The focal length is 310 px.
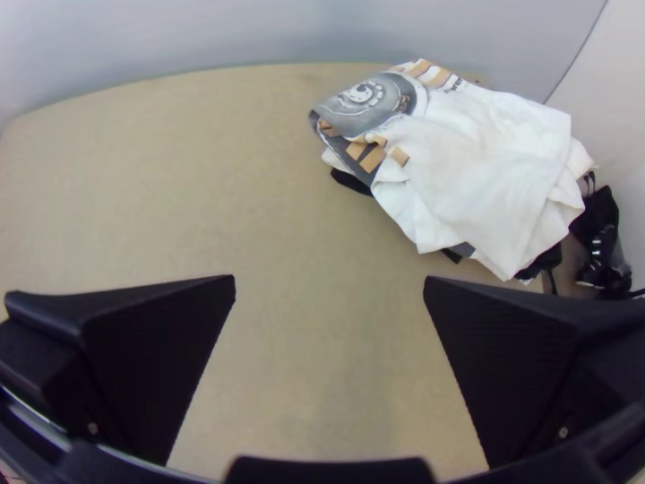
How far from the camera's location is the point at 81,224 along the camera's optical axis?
37.5 cm

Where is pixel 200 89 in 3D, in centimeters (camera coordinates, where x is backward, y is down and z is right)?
(-44.2, -25.1, -21.0)

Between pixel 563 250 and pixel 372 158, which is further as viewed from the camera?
pixel 563 250

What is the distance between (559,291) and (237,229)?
4.923 ft

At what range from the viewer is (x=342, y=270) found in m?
0.350

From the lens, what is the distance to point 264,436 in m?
0.295

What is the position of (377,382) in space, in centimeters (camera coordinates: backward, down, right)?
(-31.2, 15.6, 5.9)

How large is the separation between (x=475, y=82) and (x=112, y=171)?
665 millimetres

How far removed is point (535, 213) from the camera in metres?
0.246

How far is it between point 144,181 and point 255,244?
205 mm

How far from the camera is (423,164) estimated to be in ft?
0.930

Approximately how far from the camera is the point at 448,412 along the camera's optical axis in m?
0.296

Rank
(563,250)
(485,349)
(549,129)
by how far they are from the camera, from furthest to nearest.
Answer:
(563,250)
(549,129)
(485,349)

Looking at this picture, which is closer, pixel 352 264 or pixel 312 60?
pixel 352 264

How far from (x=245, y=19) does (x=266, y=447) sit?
2.041 ft

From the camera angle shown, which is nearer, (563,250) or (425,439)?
(425,439)

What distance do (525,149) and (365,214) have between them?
20.5 centimetres

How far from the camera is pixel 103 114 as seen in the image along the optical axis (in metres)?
0.441

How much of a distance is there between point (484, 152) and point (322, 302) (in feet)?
0.792

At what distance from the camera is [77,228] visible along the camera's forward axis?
373mm

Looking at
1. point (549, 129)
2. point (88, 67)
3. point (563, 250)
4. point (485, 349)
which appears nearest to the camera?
point (485, 349)

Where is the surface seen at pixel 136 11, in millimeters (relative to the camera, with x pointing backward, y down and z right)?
(-346, -386, -333)

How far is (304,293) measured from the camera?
34.4 centimetres
